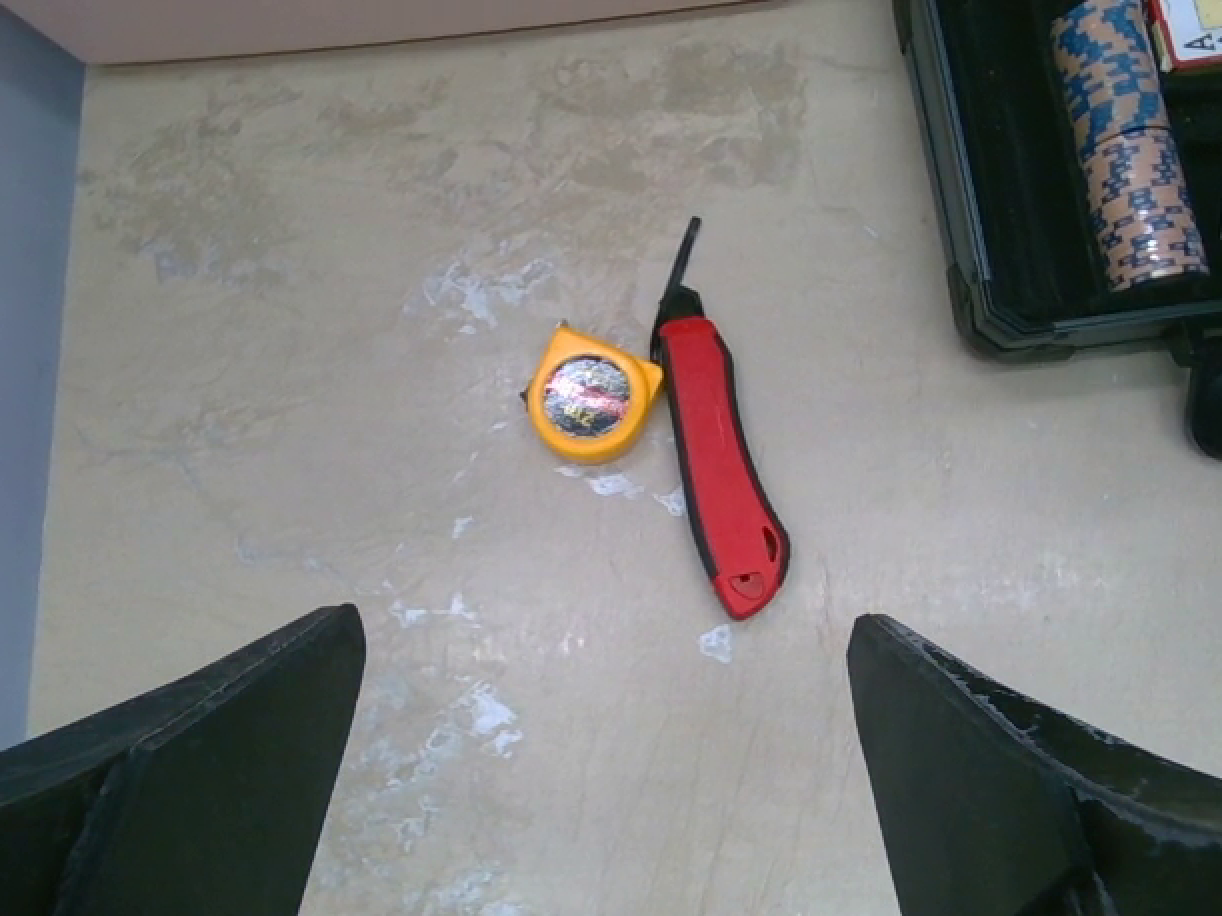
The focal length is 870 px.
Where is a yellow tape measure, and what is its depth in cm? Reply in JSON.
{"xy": [591, 391], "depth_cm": 40.2}
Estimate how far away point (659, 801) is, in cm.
39.0
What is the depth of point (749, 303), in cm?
42.5
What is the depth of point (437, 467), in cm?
42.4
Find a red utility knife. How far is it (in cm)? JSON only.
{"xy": [739, 535], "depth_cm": 38.6}
